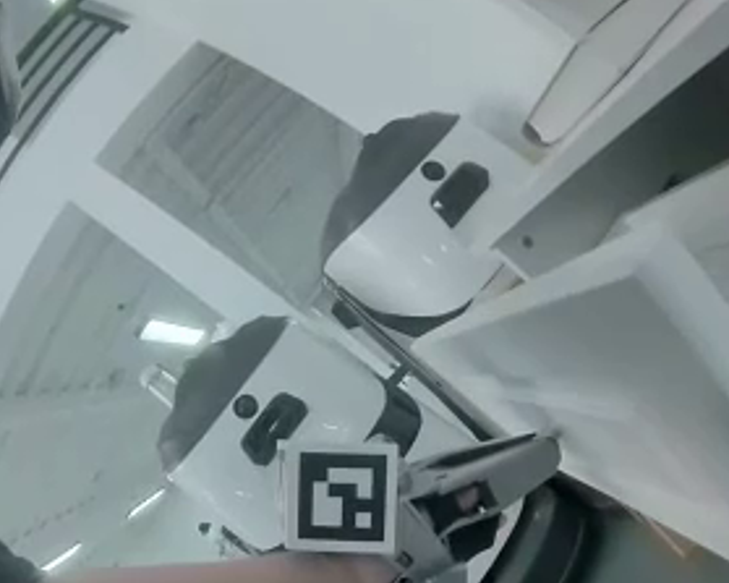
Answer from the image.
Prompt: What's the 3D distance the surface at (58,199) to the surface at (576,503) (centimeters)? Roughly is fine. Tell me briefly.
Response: The distance of the surface at (58,199) from the surface at (576,503) is about 241 centimeters.

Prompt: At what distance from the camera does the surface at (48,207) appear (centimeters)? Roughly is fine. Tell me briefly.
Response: In camera coordinates, the surface at (48,207) has a depth of 172 centimeters.

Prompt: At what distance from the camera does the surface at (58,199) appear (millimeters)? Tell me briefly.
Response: The range from the camera to the surface at (58,199) is 1724 millimeters.

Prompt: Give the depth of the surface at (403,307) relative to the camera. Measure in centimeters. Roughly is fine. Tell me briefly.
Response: In camera coordinates, the surface at (403,307) has a depth of 95 centimeters.

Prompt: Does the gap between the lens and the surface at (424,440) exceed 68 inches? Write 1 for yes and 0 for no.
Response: 0

